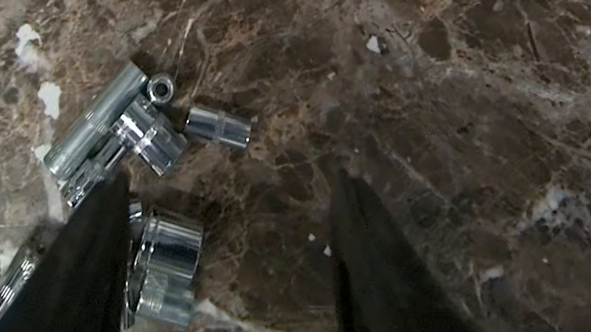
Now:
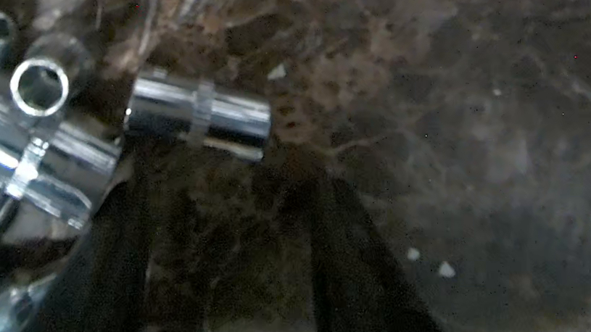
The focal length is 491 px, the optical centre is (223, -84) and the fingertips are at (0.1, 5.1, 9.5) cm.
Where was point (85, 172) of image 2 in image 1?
[165, 142]
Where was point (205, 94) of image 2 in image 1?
[221, 119]
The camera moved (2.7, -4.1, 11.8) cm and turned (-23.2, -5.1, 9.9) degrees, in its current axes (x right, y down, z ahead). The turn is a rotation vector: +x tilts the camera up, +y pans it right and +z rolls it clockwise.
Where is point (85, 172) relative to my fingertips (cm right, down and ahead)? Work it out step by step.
In image 1: (165, 142)
Lens distortion: small
Without the rotation = (165, 142) rotated by (23.2, 5.1, -9.9) degrees = (232, -68)
Shift in y = -68 - 172 = -240 px
Pixels from centre = -68 - (-84) = 16 px
Depth = (focal length * move down - pixels from centre * move ahead) / shift = (491 * (-4.1) - 16 * 11.8) / (-240) = (-2013.1 - 188.8) / (-240) = -2201.9 / (-240) = 9.2 cm
Right of the camera: about -2.6 cm
Down from the camera: about 4.5 cm
Offset = (right, down, depth) - fingertips = (-2.6, 4.5, 9.2) - (0.1, 5.1, 9.5) = (-2.7, -0.6, -0.3) cm
Would the fingertips close on that exact spot? maybe
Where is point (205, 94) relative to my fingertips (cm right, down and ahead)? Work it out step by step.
In image 1: (221, 119)
Lens distortion: small
Without the rotation = (221, 119) rotated by (23.2, 5.1, -9.9) degrees = (280, -95)
Shift in y = -95 - 94 = -189 px
Pixels from centre = -95 - (-84) = -11 px
Depth = (focal length * move down - pixels from centre * move ahead) / shift = (491 * (-4.1) - (-11) * 11.8) / (-189) = (-2013.1 - (-129.8)) / (-189) = -1883.3 / (-189) = 10.0 cm
Right of the camera: about -0.4 cm
Down from the camera: about 3.4 cm
Offset = (right, down, depth) - fingertips = (-0.4, 3.4, 10.0) - (0.1, 5.1, 9.5) = (-0.5, -1.7, 0.5) cm
Would the fingertips close on that exact spot? maybe
